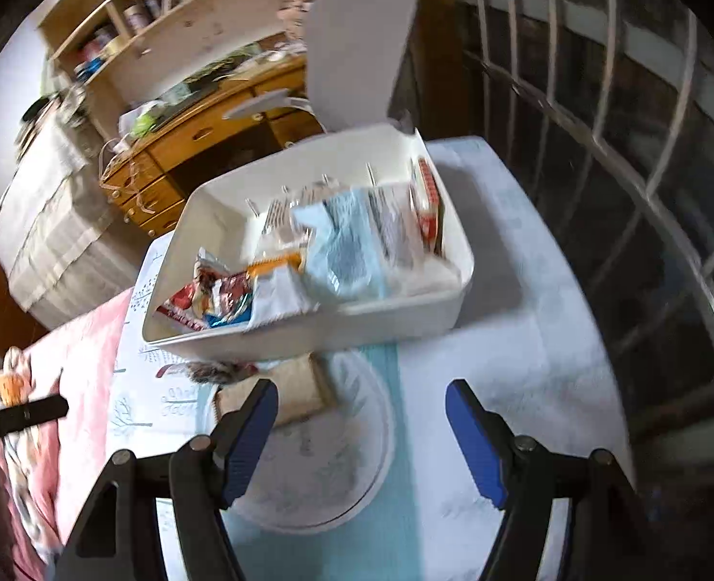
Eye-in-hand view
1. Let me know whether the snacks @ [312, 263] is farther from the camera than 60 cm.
no
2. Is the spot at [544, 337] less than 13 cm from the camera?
no
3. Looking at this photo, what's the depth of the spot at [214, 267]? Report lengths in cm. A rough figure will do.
32
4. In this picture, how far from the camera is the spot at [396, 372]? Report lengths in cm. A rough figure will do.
26
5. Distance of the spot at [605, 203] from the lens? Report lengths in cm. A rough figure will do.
30
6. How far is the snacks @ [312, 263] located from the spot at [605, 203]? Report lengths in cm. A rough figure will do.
41
